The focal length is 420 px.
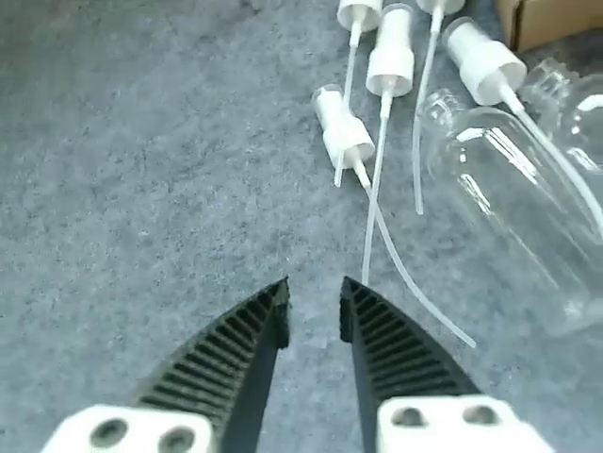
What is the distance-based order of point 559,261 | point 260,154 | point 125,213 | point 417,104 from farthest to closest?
point 125,213
point 260,154
point 417,104
point 559,261

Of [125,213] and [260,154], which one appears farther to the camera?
[125,213]

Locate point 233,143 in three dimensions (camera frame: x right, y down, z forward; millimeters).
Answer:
(-41, -48, 250)

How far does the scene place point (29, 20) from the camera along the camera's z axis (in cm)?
34.1

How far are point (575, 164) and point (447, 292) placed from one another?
0.077 m

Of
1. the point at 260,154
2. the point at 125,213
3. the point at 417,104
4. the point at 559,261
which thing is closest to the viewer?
the point at 559,261

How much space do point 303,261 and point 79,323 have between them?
16.3cm

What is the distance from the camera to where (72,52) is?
314 mm

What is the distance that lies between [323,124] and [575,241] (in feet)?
0.410

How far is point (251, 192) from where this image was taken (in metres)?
0.242

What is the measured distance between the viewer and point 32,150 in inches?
12.51

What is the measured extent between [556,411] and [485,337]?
0.039 metres

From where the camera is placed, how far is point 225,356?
98 mm

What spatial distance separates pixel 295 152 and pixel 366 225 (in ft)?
0.190

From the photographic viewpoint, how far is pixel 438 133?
20.7 centimetres

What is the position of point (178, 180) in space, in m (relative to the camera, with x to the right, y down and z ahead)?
(-0.076, -0.028, 0.263)

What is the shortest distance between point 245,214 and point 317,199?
0.144 ft

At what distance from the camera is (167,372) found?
0.092 meters

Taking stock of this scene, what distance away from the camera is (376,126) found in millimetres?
219

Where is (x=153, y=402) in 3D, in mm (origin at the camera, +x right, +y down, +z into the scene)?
(-30, 35, 85)

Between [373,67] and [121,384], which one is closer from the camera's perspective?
[373,67]

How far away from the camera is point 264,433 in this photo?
0.226m

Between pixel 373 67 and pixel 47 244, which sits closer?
pixel 373 67
